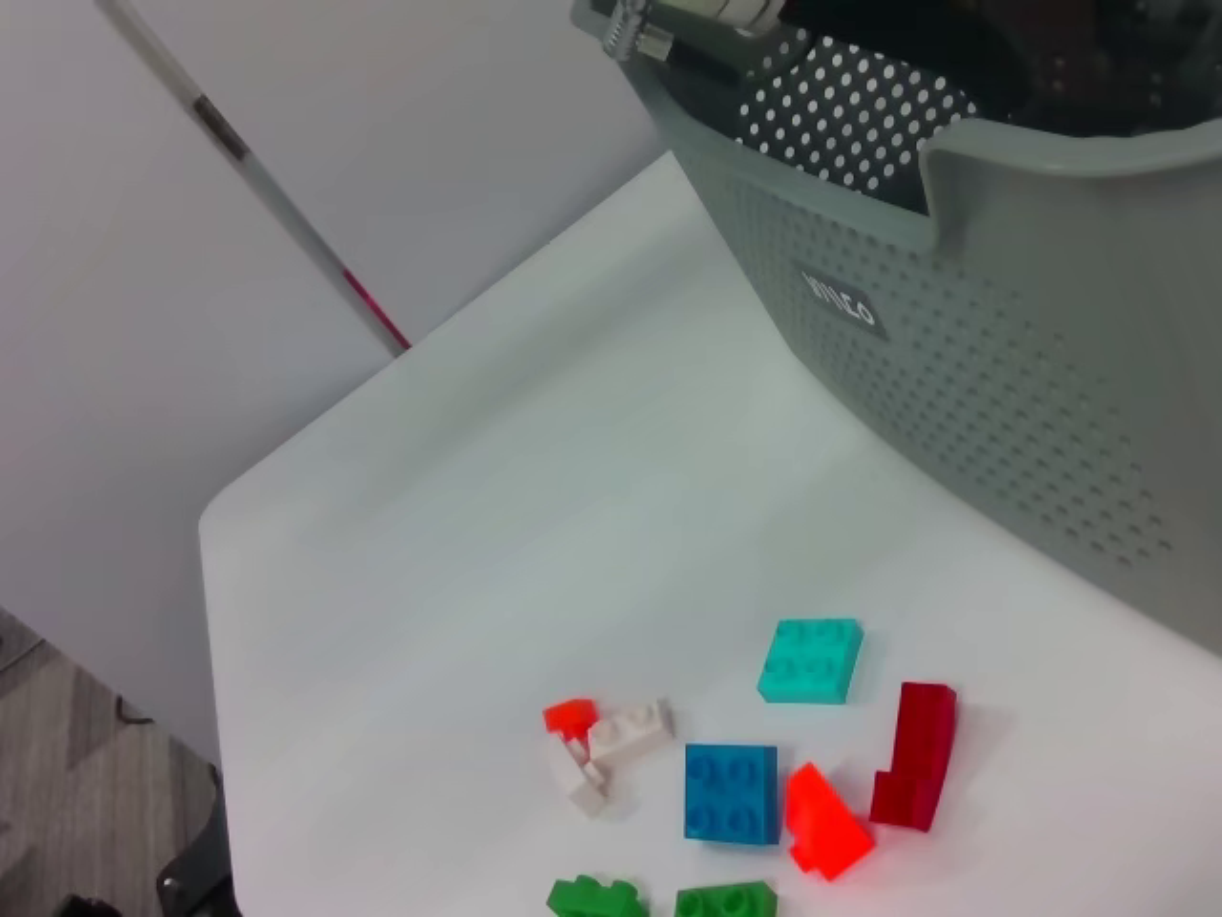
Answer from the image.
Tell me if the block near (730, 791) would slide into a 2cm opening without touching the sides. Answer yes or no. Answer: no
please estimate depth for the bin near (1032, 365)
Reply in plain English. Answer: 29.7cm.
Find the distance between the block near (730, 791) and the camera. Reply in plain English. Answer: The camera is 38.1cm from the block near (730, 791).
